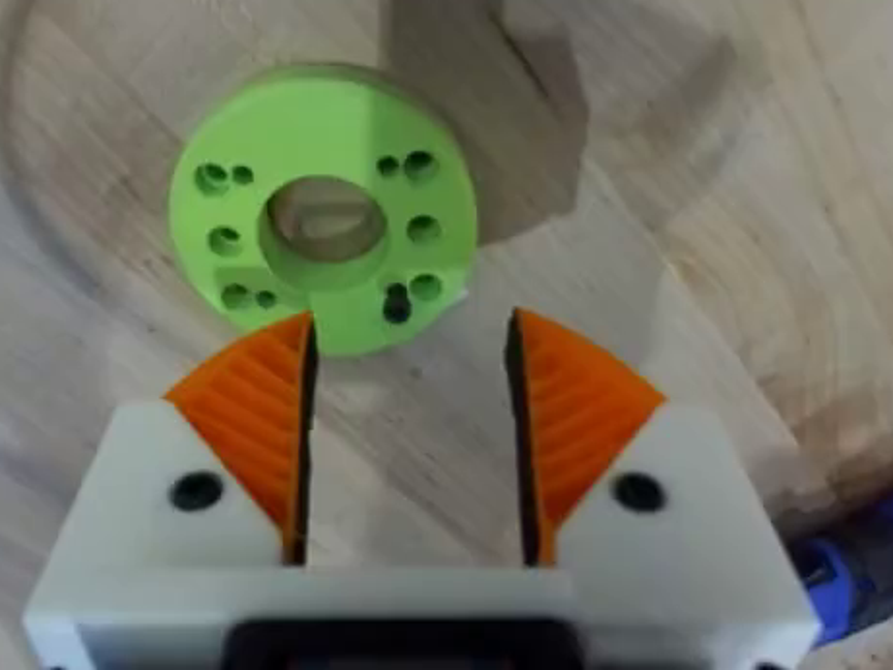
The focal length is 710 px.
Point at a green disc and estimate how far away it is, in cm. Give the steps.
Location: (316, 126)
Endpoints: (180, 161), (473, 252)
Size in pixels = √((473 - 180)² + (252 - 161)²) = 307 px
Physical size ≈ 8.6 cm
Depth = focal length · physical size / size in pixels = 710 · 8.6 / 307 = 19.9 cm
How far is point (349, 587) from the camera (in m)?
0.113
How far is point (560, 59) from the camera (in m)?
0.199
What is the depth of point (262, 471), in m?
0.157
